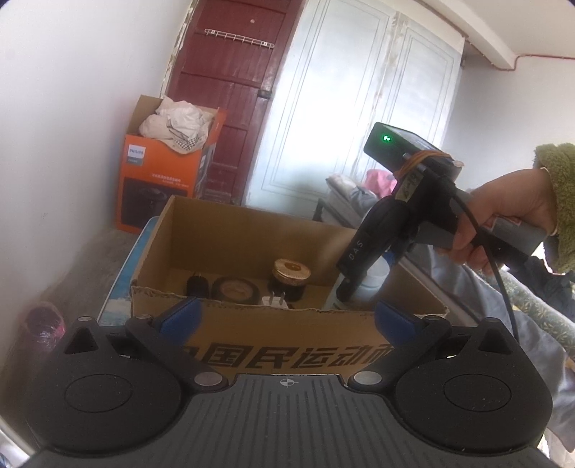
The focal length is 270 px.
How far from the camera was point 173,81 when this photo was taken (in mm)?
1581

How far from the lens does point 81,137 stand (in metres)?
0.762

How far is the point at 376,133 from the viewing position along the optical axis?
0.734 feet

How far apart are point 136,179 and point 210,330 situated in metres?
1.239

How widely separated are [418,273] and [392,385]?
69.1 centimetres

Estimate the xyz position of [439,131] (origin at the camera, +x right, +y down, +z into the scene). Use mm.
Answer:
(1427, -998, 2125)

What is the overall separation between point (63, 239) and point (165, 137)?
64.7 cm

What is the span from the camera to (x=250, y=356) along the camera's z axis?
0.198 m

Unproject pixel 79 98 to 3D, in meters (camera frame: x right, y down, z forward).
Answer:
(-0.740, -0.490, 0.643)

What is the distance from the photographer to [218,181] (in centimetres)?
198.7

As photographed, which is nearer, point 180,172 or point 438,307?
point 438,307

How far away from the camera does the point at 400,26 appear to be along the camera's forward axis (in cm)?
166.0

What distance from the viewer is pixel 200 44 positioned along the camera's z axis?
1.499 m

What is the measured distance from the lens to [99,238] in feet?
3.660

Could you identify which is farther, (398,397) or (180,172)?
(180,172)

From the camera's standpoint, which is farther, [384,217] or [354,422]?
[384,217]

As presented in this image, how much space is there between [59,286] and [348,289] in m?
1.077
